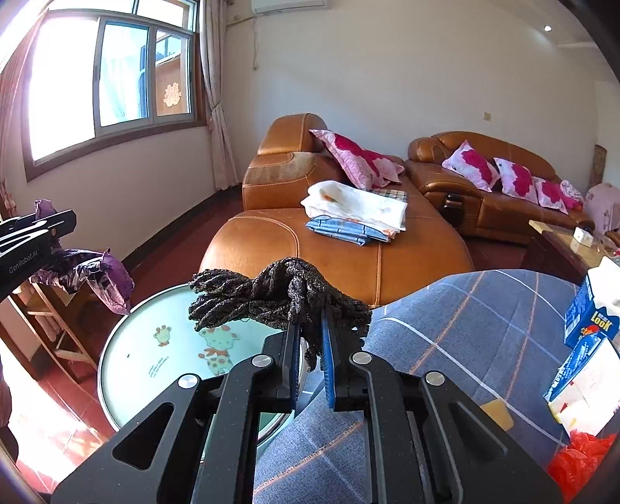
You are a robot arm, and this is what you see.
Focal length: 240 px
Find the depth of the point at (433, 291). 23.6 centimetres
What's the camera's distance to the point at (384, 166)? 156.8 centimetres
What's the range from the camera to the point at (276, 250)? 79.7 centimetres
